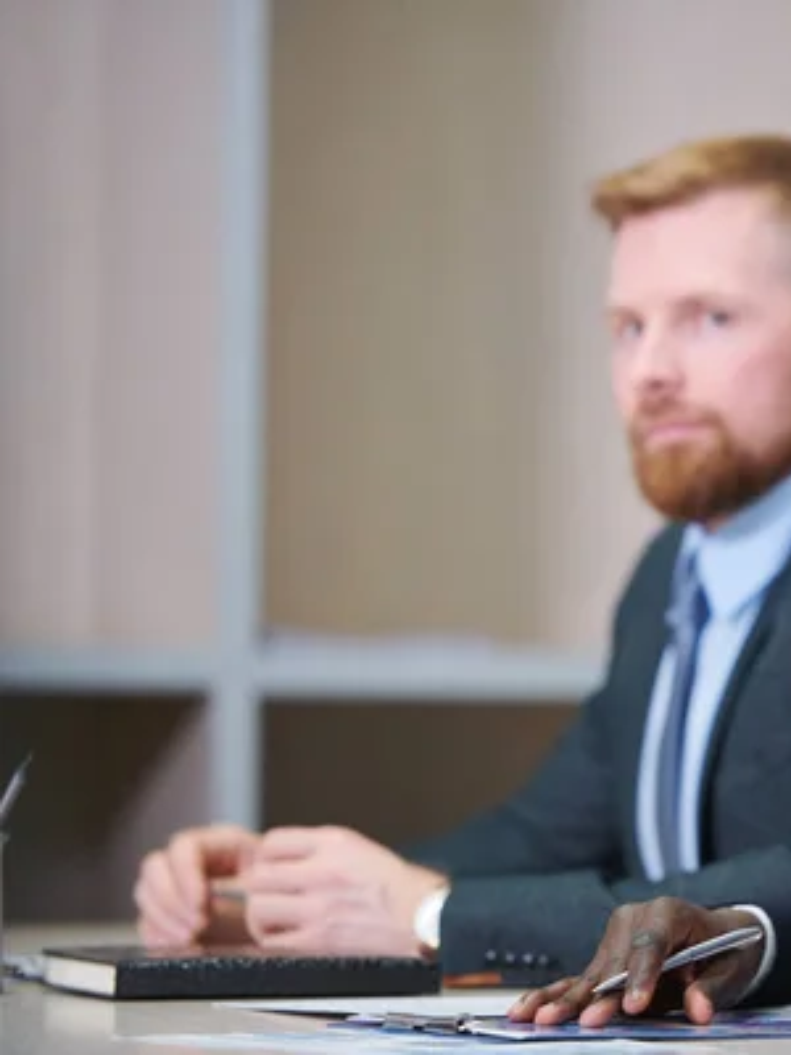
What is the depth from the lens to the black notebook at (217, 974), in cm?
377.3
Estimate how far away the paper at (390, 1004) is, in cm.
369.0
